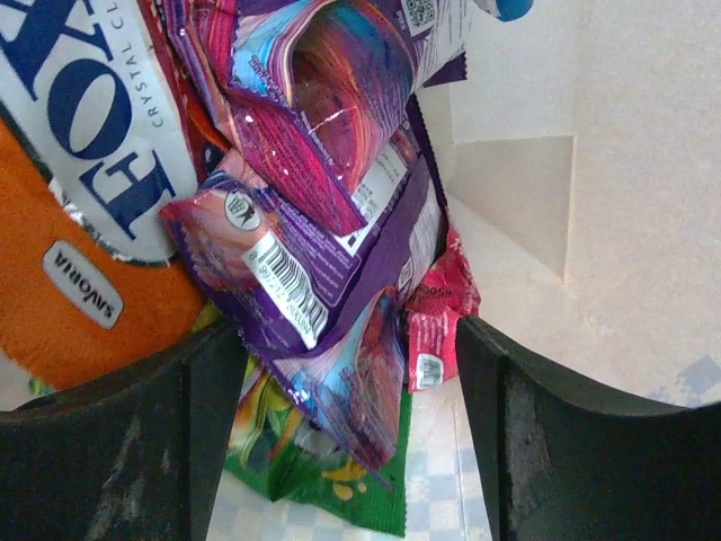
Moving straight at a fixed speed, which of the magenta packet at (442, 316) or the orange packet at (90, 304) would take the camera more seconds to touch? Answer: The magenta packet
Would a person facing the camera see the magenta packet at (442, 316) to the left of the green packet at (327, 479)? Answer: Yes
On a mirror-reversed display of this view, which side of the purple-white packet at (327, 271) would the magenta packet at (442, 316) show up on, right or left? Answer: Left
Tap the green packet at (327, 479) on its side farthest from the orange packet at (90, 304). Does it scoot left or right as the camera sees it? Answer: Left
If I put my fingers on the left side of the purple-white packet at (327, 271), from the camera's view, are they between the purple-white packet at (327, 271) and the orange packet at (90, 304)? Answer: Yes
To make 'the orange packet at (90, 304) is ___ the camera than the magenta packet at (442, 316)' true, which would you put in the blank, closer to or farther from? Answer: Closer to
